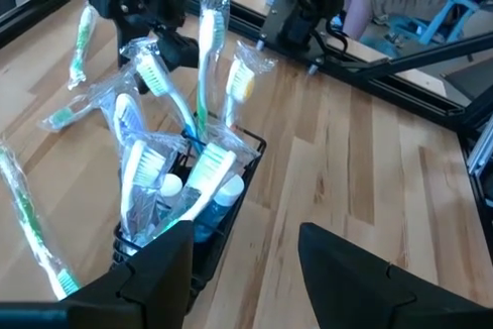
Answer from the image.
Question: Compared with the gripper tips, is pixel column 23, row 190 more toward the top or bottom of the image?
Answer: Top

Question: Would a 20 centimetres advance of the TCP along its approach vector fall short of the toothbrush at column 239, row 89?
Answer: No

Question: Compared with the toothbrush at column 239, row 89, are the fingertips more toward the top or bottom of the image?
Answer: Bottom

